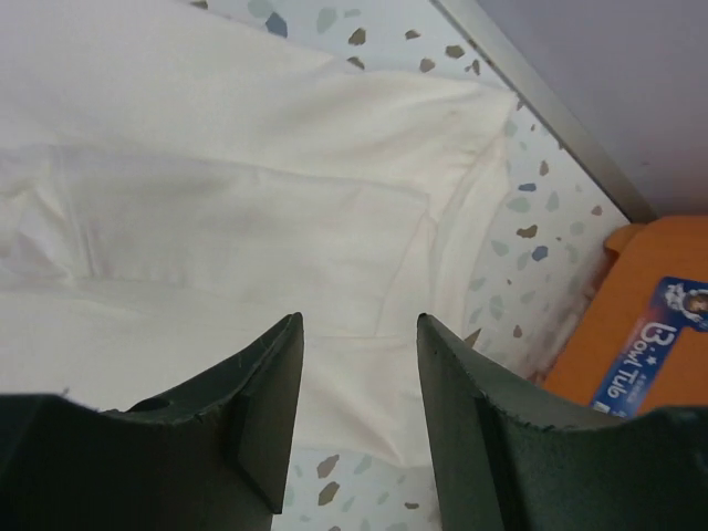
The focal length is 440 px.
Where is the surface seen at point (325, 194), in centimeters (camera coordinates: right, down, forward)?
(-2.3, -4.9, 27.5)

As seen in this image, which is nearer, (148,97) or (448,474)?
(448,474)

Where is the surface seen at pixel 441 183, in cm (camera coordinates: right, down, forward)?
(5.5, -6.2, 30.2)

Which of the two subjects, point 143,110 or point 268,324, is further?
point 268,324

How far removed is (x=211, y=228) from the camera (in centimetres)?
25.6

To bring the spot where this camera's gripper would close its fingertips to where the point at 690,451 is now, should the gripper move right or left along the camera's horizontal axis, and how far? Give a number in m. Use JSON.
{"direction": "right", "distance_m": 0.026}

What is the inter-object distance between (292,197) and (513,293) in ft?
0.62

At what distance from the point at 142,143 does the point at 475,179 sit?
214mm

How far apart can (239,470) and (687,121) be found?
1.103 feet

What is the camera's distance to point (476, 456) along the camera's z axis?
0.08 metres

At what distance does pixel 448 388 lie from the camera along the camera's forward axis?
10.1 centimetres

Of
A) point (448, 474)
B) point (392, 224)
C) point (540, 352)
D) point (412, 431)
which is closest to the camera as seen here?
point (448, 474)

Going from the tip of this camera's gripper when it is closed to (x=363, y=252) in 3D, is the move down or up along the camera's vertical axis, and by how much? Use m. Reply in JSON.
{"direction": "up", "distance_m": 0.031}

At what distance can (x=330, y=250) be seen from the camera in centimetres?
28.4

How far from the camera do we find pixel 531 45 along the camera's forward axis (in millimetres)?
295

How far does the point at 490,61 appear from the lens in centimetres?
29.7

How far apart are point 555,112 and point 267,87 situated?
0.702ft

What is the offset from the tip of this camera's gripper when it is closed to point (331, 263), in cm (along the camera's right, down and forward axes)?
(-1.9, -2.3, 13.6)

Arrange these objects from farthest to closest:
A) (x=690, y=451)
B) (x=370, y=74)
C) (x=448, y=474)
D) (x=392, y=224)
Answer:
(x=392, y=224) → (x=370, y=74) → (x=448, y=474) → (x=690, y=451)

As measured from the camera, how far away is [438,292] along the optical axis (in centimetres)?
31.8

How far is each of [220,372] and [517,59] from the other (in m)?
0.31

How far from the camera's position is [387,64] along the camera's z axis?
27.2 cm

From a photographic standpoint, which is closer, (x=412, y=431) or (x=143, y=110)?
(x=143, y=110)

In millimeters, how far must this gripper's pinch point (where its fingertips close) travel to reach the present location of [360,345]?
158

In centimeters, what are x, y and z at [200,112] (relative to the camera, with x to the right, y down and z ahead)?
(-9.1, -8.9, 24.2)

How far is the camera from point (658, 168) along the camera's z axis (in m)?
0.33

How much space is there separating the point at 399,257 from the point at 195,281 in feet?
0.44
